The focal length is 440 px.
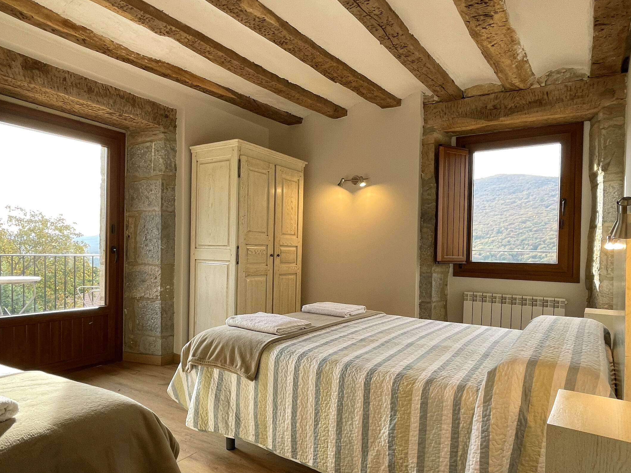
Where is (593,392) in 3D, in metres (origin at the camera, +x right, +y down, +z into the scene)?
(0.88, 0.50, 1.43)

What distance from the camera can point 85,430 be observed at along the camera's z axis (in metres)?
1.05

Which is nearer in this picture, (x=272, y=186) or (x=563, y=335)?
(x=563, y=335)

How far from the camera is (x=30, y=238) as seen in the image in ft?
10.9

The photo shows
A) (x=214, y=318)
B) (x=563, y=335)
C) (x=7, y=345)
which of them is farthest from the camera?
(x=214, y=318)

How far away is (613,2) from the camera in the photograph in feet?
7.93

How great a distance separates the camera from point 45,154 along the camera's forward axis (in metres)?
3.44

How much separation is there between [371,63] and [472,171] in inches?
61.3

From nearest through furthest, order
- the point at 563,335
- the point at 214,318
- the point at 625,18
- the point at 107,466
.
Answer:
1. the point at 107,466
2. the point at 563,335
3. the point at 625,18
4. the point at 214,318

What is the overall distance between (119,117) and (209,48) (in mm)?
1111

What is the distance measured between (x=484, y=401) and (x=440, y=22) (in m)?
2.35

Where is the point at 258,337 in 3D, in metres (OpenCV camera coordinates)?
(-0.29, 0.51, 2.18)

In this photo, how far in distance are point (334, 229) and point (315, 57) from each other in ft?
6.00

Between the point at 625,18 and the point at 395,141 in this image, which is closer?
the point at 625,18

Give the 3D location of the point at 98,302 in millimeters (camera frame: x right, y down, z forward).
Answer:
(-1958, 592, 3824)

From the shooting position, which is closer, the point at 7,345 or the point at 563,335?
the point at 563,335

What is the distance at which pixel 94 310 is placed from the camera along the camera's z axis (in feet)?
12.3

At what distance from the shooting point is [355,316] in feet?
9.54

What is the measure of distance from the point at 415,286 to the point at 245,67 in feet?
7.79

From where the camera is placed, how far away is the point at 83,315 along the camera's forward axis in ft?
12.0

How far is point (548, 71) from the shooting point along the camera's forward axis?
3.57 metres

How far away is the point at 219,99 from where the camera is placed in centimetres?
420

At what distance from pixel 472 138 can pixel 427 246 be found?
1.13 m
